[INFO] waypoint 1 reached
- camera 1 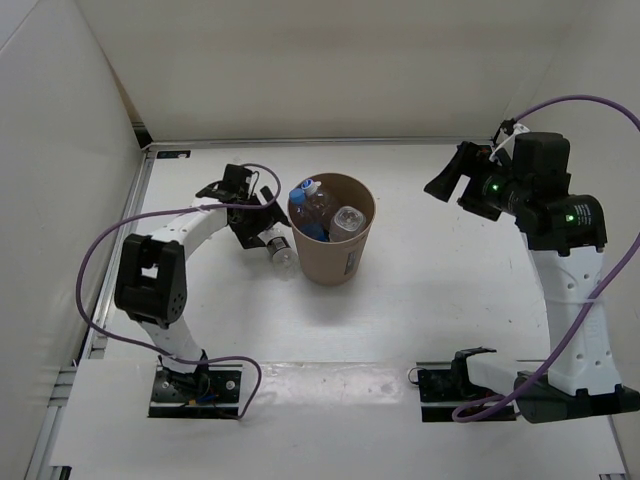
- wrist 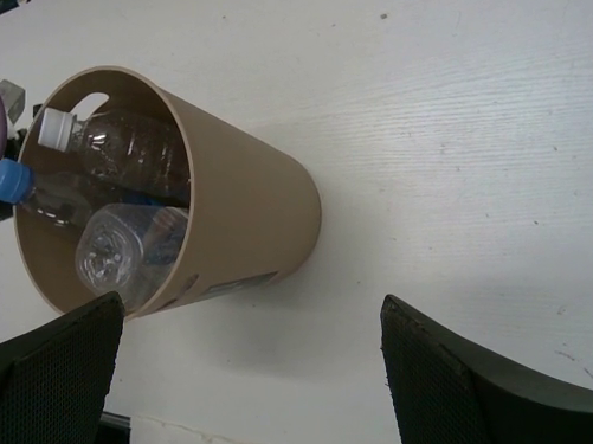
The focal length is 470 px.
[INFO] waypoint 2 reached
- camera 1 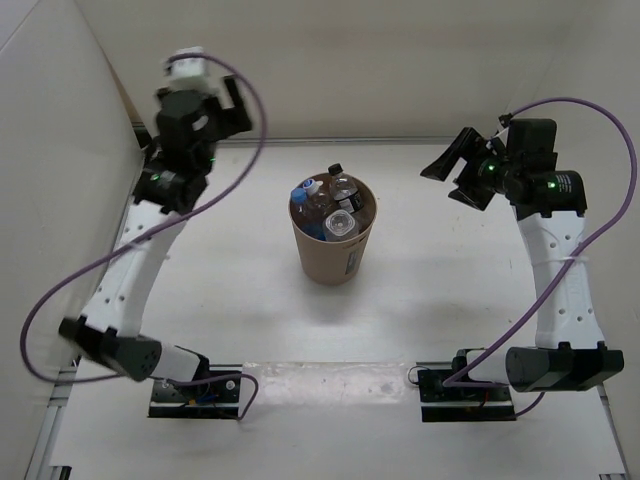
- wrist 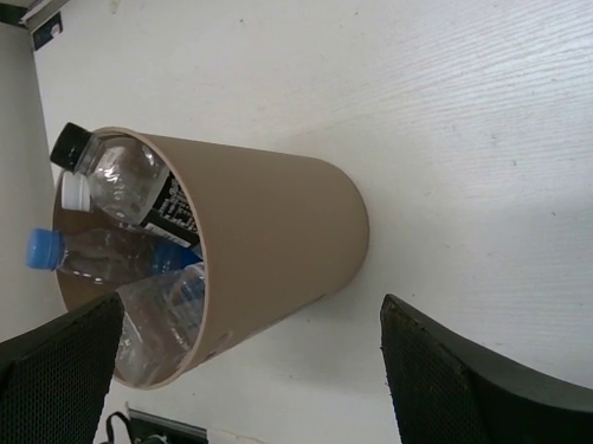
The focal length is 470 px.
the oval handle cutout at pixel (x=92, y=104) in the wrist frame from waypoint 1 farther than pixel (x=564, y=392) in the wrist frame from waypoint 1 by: 0.315 m
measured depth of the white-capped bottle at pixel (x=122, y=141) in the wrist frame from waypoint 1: 0.372 m
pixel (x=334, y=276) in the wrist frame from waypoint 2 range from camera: 0.440 m
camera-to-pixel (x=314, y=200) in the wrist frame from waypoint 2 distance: 0.410 m
